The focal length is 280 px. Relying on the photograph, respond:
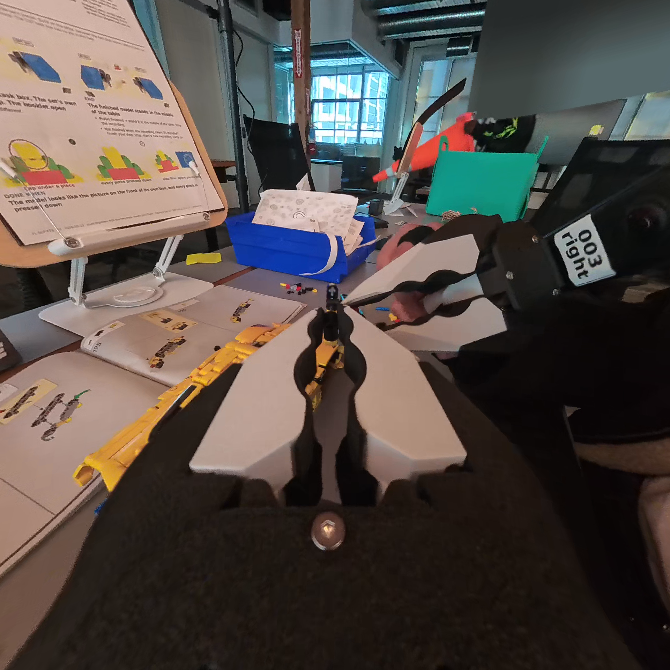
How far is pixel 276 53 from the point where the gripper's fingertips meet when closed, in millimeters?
6916

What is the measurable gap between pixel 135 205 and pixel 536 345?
20.88 inches

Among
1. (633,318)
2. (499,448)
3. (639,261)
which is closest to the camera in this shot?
(499,448)

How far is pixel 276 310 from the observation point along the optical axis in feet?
1.592

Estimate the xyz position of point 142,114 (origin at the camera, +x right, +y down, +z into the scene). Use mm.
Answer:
(-279, -319, 407)

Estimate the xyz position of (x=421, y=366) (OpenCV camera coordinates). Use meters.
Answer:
(0.029, 0.011, 0.094)

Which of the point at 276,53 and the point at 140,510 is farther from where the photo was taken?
the point at 276,53

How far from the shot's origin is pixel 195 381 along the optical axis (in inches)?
9.55

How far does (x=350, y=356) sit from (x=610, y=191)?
4.403 ft

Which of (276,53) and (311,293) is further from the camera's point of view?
(276,53)

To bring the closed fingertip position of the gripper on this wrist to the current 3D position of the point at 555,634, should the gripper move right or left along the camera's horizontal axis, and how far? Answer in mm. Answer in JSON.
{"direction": "right", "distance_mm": 31}

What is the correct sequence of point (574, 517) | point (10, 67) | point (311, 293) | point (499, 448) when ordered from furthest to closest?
point (311, 293), point (10, 67), point (574, 517), point (499, 448)

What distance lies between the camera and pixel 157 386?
0.306 m

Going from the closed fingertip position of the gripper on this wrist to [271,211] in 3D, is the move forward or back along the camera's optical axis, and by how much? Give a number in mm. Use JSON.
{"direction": "forward", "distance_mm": 515}

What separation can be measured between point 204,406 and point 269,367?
23 millimetres

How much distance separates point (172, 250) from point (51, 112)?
0.688 feet

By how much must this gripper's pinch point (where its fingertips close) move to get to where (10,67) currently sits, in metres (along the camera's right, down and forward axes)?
(-0.347, -0.272, 0.148)

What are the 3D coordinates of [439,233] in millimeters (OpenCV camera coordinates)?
(65, -63, 174)

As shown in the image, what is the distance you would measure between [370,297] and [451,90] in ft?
5.322

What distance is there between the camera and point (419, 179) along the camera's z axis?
351.5cm

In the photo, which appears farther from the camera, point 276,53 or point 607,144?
point 276,53

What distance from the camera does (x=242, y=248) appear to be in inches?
25.11

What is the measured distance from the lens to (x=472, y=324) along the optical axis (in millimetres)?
170

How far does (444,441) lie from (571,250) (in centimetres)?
18.7

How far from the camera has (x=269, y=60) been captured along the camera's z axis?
4.752m

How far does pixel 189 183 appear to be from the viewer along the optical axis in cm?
45.8

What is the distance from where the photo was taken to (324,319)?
0.458ft
